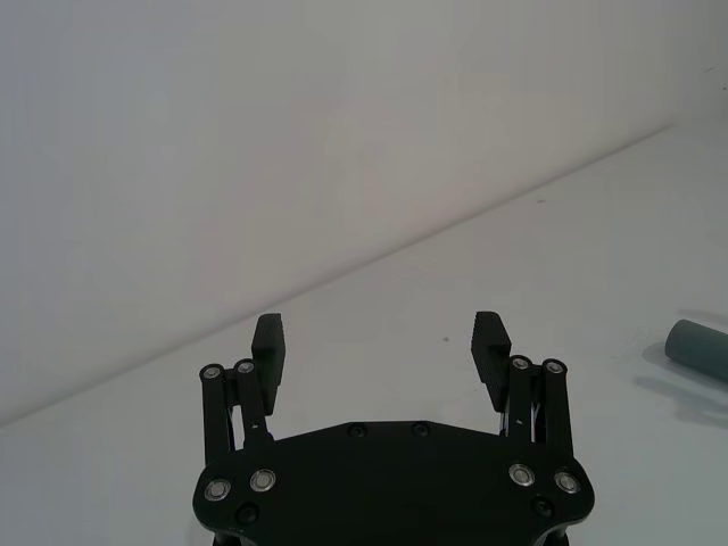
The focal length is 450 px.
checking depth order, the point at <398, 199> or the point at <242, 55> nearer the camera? the point at <242, 55>
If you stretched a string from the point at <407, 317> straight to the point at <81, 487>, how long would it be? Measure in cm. 29.5 centimeters
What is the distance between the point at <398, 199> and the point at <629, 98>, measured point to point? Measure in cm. 44.4 centimeters
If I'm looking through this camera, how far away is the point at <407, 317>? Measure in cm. 43.6 centimeters
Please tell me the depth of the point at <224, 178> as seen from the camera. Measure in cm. 39.9 centimeters
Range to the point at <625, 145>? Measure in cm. 73.4 centimeters
